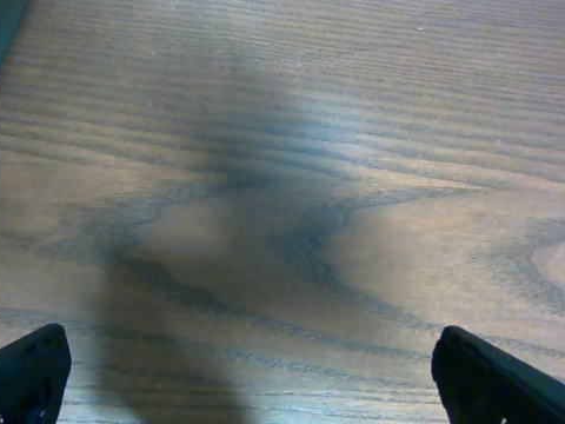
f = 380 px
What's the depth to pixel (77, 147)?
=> 17 cm
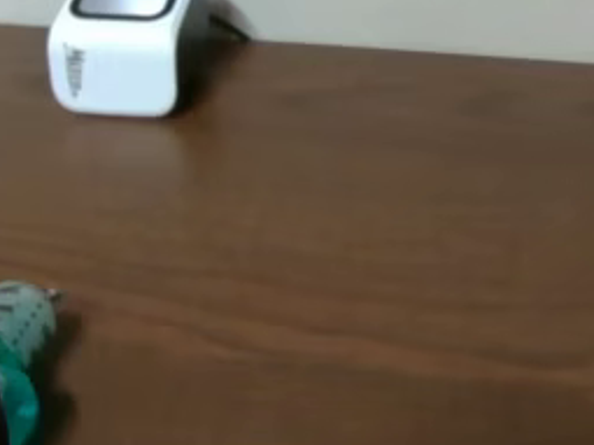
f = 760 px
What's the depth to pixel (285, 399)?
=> 32 cm
